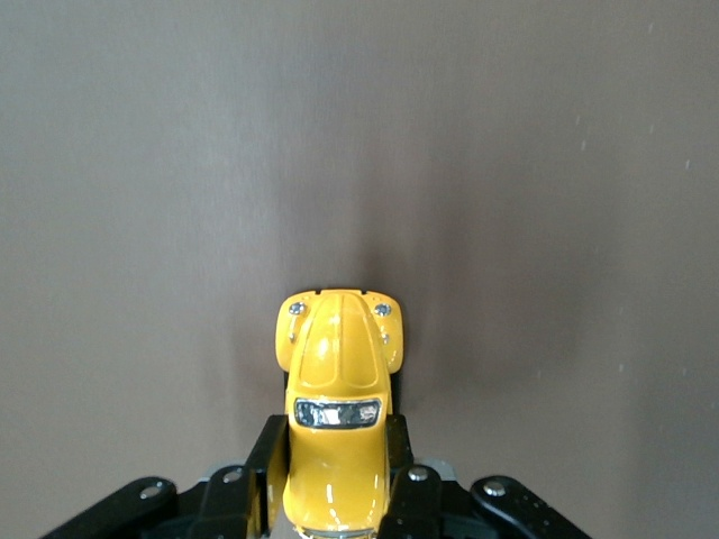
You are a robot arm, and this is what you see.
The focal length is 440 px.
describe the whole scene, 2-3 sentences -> A black two-fingered gripper at the bottom of the frame has a yellow toy car between its fingers, with the front of the car pointing up the image. Behind it is a plain grey, slightly shiny surface with a blurry dark reflection or shadow. Nothing else is sitting on the surface in view.
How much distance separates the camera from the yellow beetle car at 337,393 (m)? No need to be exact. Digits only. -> 0.14
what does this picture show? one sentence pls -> A yellow toy car between the black fingers of a gripper, against a plain grey surface.
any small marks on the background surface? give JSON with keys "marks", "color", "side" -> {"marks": "small scattered flecks", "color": "whitish", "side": "right"}
